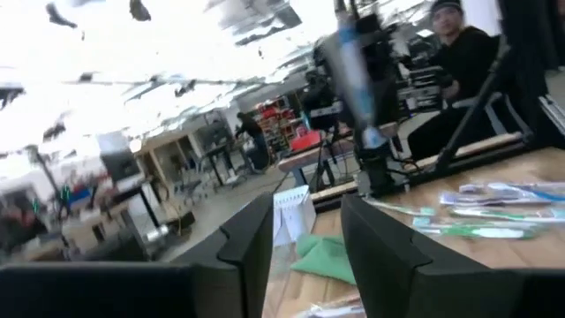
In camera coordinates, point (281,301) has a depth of 49cm.
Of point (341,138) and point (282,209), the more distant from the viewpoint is point (341,138).
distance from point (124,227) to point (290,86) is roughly 369cm
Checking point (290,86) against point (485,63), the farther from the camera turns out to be point (290,86).
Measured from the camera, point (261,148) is 570cm away.
